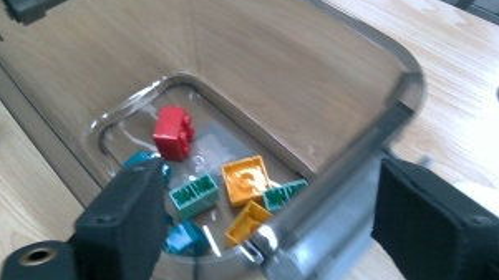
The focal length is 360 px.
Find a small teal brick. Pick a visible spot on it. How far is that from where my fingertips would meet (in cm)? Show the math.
Where the fingertips would meet: pixel (269, 181), depth ≈ 11.2 cm
Small teal brick: pixel (194, 197), depth ≈ 26.1 cm
Ahead = object depth − fingertip depth = 26.1 − 11.2 = 14.9 cm
Right of the fingertips ≈ -4.2 cm
Down from the fingertips ≈ 2.1 cm
Distance = √(ahead² + right² + down²) = √(14.9² + (-4.2)² + 2.1²) = 15.6 cm
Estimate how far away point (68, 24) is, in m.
0.264
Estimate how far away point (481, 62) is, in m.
0.351
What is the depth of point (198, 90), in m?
0.341
